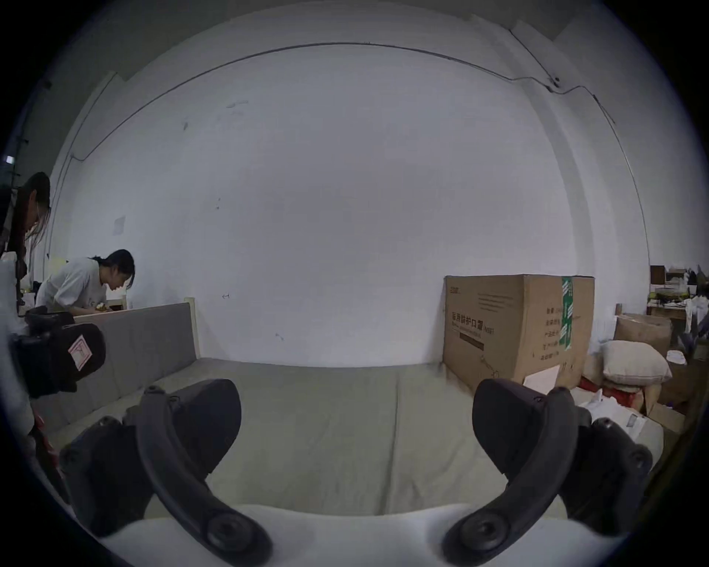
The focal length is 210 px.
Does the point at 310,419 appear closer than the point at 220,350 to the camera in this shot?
Yes

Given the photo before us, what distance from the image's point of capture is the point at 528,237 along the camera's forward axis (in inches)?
44.05

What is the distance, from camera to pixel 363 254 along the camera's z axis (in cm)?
110.1

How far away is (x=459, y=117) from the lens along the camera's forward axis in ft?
3.543

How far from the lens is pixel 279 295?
43.05 inches

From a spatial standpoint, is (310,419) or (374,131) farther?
(374,131)

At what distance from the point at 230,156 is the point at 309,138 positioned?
54.6cm

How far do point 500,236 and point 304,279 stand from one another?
1232 mm

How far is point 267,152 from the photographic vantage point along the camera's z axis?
1075 millimetres

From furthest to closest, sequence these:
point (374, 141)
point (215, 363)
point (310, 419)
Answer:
1. point (374, 141)
2. point (215, 363)
3. point (310, 419)

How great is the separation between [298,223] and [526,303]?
1093mm

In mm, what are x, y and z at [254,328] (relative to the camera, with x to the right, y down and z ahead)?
(-565, 255, 1092)

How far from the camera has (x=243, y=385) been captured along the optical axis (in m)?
0.797

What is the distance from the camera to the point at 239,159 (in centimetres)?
107.1

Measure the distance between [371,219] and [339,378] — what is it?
2.745 ft

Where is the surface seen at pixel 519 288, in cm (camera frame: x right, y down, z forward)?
(51.7, 1.3, 52.5)

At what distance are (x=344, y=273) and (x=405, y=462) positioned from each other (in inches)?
34.93

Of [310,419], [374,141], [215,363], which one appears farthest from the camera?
[374,141]

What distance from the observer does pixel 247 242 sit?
1085 millimetres

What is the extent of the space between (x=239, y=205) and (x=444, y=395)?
56.90 inches

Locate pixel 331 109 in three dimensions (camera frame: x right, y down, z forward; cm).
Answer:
(-15.5, -116.0, 107.5)

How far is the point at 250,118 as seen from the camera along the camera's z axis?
3.497ft

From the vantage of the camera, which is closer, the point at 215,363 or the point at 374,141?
the point at 215,363
